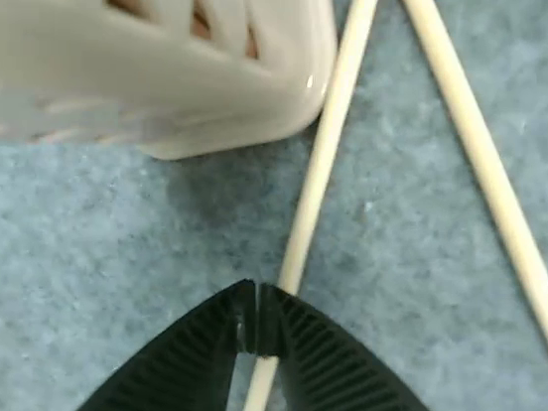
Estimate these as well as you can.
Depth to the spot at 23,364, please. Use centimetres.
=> Roughly 18.2cm from the viewpoint.
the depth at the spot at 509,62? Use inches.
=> Its depth is about 4.1in.
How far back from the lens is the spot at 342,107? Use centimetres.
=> 12.0cm.
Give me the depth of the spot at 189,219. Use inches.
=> That's 5.6in.
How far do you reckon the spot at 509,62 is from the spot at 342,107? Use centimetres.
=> That's roughly 4.1cm.
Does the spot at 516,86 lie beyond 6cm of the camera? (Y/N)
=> Y
